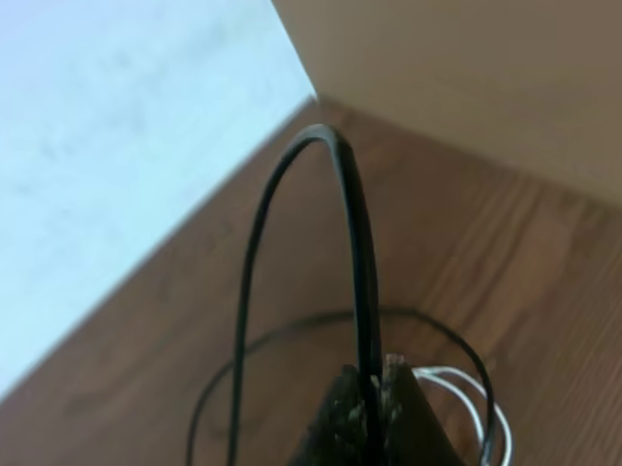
Given 100 cm, is point column 290, row 184 nearer the camera than that? Return a boolean.
true
Would point column 54, row 24 be farther from the viewpoint than point column 121, row 336? Return a boolean.
false
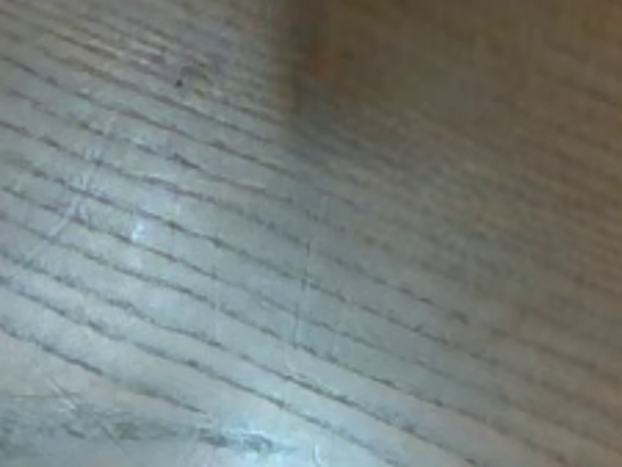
Given 40 cm, is point column 606, row 283 nearer the camera than that? Return a boolean.
true
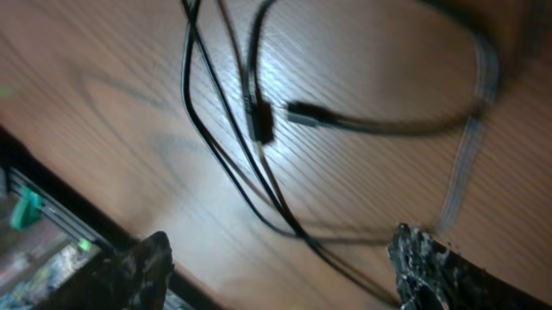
Given 5.9 cm, is point column 506, row 95 nearer the camera than that? Return a boolean.
false
